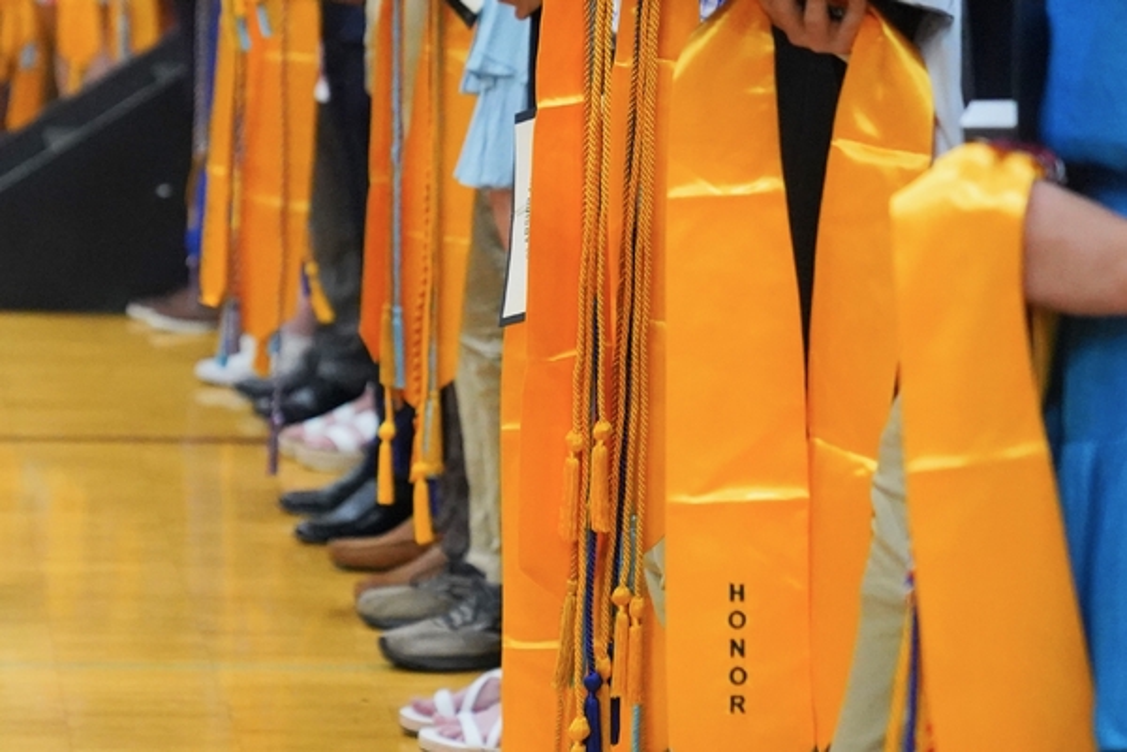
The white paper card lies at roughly 3.9 meters from the camera.
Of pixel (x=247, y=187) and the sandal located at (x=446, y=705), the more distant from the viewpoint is pixel (x=247, y=187).
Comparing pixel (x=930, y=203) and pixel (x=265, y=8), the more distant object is pixel (x=265, y=8).
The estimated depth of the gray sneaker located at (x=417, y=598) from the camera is 5.0 meters.
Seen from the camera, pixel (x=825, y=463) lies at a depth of 3.5 meters.
